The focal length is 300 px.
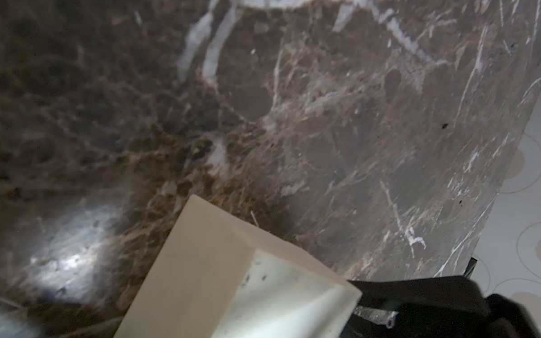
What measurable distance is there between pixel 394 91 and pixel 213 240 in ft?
0.454

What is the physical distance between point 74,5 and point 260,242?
7.1 centimetres

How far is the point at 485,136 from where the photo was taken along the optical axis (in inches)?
13.62

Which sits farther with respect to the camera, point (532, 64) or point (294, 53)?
point (532, 64)

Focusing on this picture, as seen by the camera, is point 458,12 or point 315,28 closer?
point 315,28

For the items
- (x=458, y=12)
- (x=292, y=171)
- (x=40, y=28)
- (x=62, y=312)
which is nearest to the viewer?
(x=40, y=28)

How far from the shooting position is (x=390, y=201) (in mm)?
228

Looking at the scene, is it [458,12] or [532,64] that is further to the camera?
[532,64]

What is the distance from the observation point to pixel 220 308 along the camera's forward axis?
0.076 metres

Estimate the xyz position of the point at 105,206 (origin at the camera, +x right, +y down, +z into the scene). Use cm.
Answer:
(-4.7, 1.0, 8.1)

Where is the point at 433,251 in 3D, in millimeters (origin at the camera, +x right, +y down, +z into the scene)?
(182, 89, 367)

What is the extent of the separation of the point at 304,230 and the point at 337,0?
98 millimetres

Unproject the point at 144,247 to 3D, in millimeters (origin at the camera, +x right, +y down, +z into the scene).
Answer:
(-42, 25, 94)

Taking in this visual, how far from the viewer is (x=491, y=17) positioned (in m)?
0.246

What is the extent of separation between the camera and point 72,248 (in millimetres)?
77

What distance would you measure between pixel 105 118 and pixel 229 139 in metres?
0.043

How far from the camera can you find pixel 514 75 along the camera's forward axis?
34.3cm

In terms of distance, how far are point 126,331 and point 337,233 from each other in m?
0.130

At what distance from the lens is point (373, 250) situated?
238 millimetres

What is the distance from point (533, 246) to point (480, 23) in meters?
0.497

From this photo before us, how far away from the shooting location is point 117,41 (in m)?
0.071

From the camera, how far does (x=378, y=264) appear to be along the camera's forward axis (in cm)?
25.6

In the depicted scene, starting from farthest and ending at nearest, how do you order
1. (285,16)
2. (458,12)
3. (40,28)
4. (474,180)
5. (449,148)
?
(474,180) > (449,148) > (458,12) > (285,16) > (40,28)
